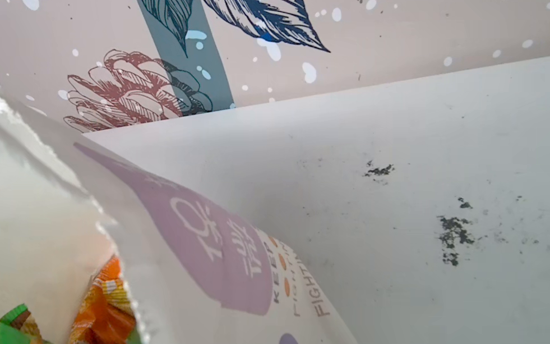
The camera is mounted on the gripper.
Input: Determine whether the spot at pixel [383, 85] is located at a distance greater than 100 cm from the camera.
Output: no
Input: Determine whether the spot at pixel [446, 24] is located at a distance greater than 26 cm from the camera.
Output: yes
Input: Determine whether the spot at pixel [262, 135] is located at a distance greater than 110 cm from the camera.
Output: no
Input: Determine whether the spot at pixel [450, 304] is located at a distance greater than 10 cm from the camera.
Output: yes
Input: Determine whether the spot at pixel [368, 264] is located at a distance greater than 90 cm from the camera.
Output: no
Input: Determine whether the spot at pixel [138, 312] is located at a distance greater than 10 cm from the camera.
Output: no
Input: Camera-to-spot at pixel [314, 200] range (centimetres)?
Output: around 41.1 cm
